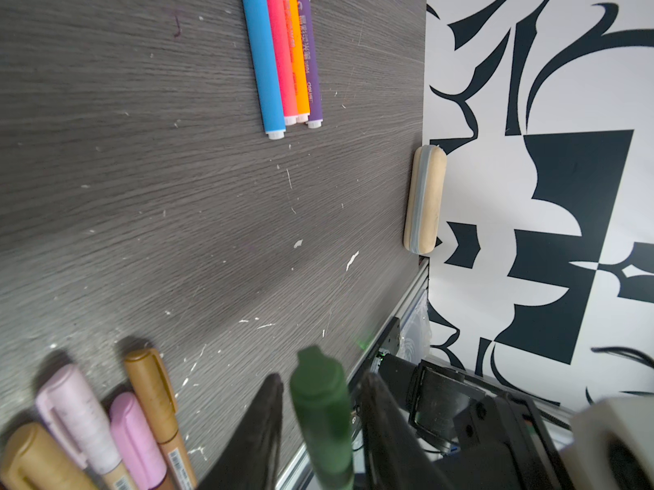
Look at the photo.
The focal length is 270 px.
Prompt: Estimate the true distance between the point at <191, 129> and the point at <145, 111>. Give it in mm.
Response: About 25 millimetres apart.

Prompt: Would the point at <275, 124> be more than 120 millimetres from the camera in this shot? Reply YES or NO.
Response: YES

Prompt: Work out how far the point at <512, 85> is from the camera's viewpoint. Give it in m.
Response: About 0.470 metres.

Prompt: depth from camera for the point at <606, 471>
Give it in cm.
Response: It's roughly 8.5 centimetres from the lens.

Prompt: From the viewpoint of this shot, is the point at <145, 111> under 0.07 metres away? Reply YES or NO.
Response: NO

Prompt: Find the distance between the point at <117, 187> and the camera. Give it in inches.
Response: Its depth is about 5.2 inches.

